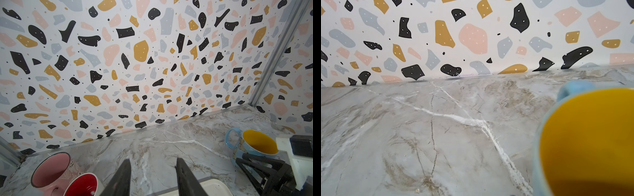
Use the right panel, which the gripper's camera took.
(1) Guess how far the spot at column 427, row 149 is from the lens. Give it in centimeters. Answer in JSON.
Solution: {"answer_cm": 25.3}
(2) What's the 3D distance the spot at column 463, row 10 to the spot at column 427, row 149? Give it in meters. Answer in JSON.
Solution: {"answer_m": 0.230}
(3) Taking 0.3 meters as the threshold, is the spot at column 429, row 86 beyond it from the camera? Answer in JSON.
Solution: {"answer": true}
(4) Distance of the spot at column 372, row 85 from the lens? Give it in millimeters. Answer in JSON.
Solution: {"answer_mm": 443}
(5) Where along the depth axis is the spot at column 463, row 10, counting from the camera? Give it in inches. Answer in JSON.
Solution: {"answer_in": 13.1}
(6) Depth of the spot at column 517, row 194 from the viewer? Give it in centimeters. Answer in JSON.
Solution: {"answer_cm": 18.1}
